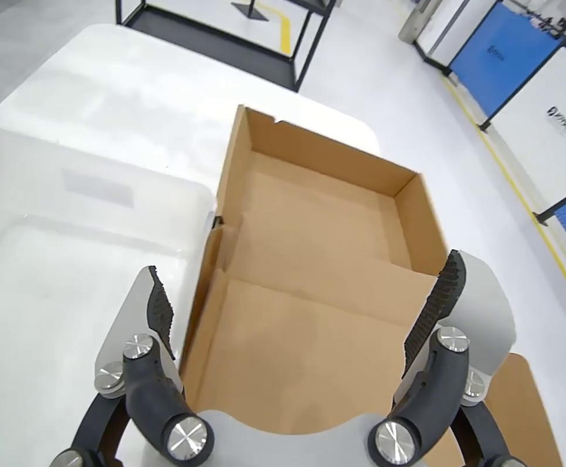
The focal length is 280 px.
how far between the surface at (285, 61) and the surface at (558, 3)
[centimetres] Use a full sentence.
The estimated distance from the surface at (558, 3) to the surface at (285, 61) is 453.1 centimetres.
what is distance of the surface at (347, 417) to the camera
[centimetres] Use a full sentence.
Relative to the camera, the surface at (347, 417) sits at a depth of 21.9 centimetres.
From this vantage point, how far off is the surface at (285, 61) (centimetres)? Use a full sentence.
Looking through the camera, the surface at (285, 61) is about 147.4 centimetres away.
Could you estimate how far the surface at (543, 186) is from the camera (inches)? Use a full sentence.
The distance from the camera to the surface at (543, 186) is 95.2 inches.
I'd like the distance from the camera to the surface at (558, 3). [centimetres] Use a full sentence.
The surface at (558, 3) is at a depth of 327.8 centimetres.
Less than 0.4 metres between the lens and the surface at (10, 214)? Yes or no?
Yes
